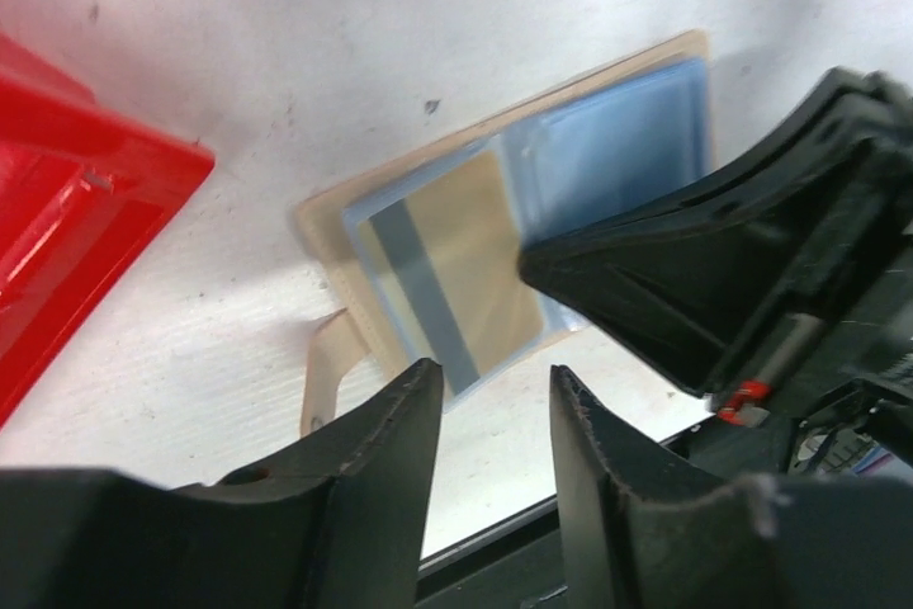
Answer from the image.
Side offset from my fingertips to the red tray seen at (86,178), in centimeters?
Left: 7.8 centimetres

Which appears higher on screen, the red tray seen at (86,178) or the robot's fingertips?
The red tray seen at (86,178)

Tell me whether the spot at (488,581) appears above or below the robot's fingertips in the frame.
Below

